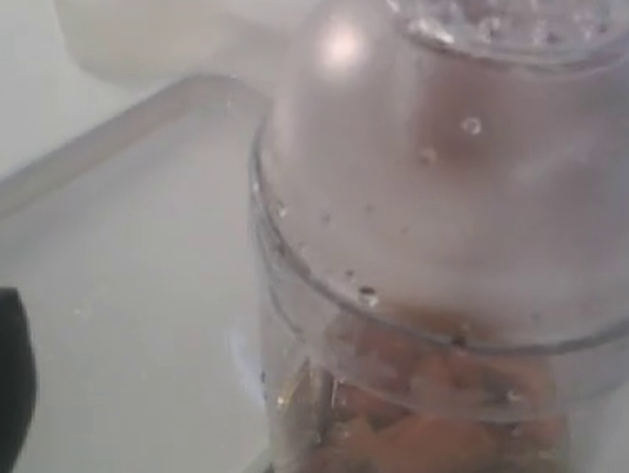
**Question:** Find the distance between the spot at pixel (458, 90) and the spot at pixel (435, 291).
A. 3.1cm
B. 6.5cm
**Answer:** A

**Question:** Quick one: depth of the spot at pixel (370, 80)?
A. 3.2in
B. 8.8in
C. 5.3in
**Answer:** C

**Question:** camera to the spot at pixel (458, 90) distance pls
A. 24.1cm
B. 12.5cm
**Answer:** B

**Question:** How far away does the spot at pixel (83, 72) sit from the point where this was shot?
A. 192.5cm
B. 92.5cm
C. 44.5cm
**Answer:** C

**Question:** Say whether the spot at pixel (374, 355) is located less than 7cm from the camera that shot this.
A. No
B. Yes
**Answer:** A

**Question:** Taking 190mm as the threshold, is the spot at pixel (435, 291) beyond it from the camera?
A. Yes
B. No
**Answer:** B

